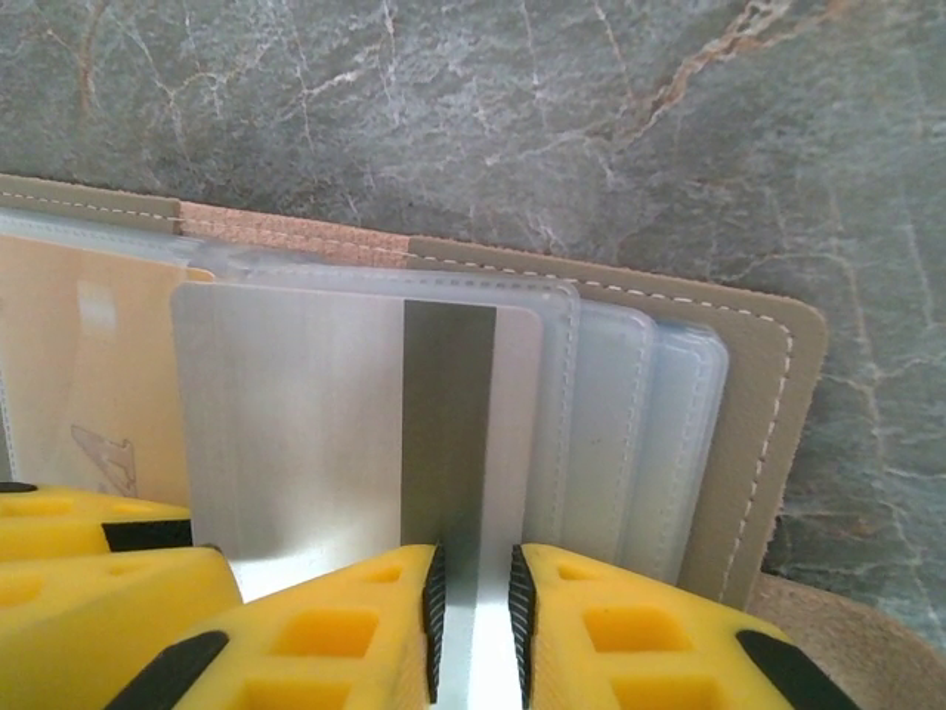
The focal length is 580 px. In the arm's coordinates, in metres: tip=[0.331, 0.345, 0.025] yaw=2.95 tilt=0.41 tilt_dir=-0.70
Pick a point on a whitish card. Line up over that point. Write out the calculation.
Whitish card: pixel (297, 416)
Spot straight below the gripper: (481, 567)
Gap right in the picture ≈ -0.028 m
Gap up in the picture ≈ 0.025 m
Picture right, in the arm's axes = (cos(yaw), sin(yaw)) = (cos(2.95), sin(2.95)) = (-0.982, 0.190)
Picture up, in the arm's axes = (-sin(yaw), cos(yaw)) = (-0.190, -0.982)
Move = gap right × picture right + gap up × picture up = -0.028 × (-0.982, 0.190) + 0.025 × (-0.190, -0.982) = (0.023, -0.030) m
New position = tip + move = (0.331, 0.345) + (0.023, -0.030) = (0.354, 0.315) m
Length of the move = √(0.023² + (-0.030)²) = 0.038 m
Lined up before moving (within 0.02 m)? 0.038 ≥ 0.02, so no
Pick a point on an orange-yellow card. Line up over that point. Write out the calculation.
Orange-yellow card: pixel (74, 357)
Spot straight below the gripper: (481, 567)
Gap right in the picture ≈ -0.081 m
Gap up in the picture ≈ 0.029 m
Picture right, in the arm's axes = (cos(yaw), sin(yaw)) = (cos(2.95), sin(2.95)) = (-0.982, 0.190)
Picture up, in the arm's axes = (-sin(yaw), cos(yaw)) = (-0.190, -0.982)
Move = gap right × picture right + gap up × picture up = -0.081 × (-0.982, 0.190) + 0.029 × (-0.190, -0.982) = (0.074, -0.044) m
New position = tip + move = (0.331, 0.345) + (0.074, -0.044) = (0.405, 0.301) m
Length of the move = √(0.074² + (-0.044)²) = 0.086 m
Lined up before moving (within 0.02 m)? 0.086 ≥ 0.02, so no
